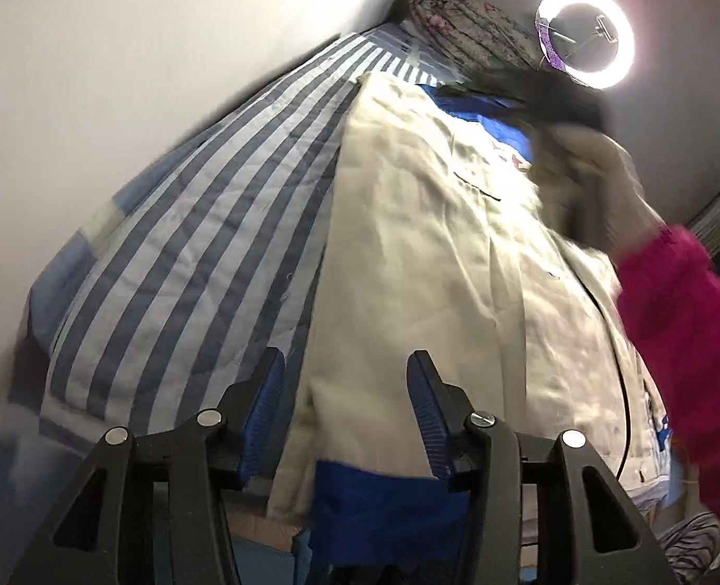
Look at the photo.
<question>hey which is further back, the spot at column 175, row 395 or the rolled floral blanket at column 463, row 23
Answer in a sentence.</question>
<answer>In terms of distance to the camera, between the spot at column 175, row 395 and the rolled floral blanket at column 463, row 23 the larger belongs to the rolled floral blanket at column 463, row 23.</answer>
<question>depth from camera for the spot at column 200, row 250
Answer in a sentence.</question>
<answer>The spot at column 200, row 250 is at a depth of 17.8 cm.</answer>
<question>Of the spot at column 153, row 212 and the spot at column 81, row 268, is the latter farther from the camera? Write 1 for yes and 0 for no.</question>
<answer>0</answer>
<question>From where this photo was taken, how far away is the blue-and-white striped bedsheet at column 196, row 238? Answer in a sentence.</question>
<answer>The distance from the camera to the blue-and-white striped bedsheet at column 196, row 238 comes out to 18.0 cm.</answer>
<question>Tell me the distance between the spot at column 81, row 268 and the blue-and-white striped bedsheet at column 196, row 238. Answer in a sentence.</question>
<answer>The vector from the spot at column 81, row 268 to the blue-and-white striped bedsheet at column 196, row 238 has a length of 7.9 cm.</answer>
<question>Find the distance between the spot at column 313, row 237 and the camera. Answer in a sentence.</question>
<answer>The range from the camera to the spot at column 313, row 237 is 22.2 cm.</answer>
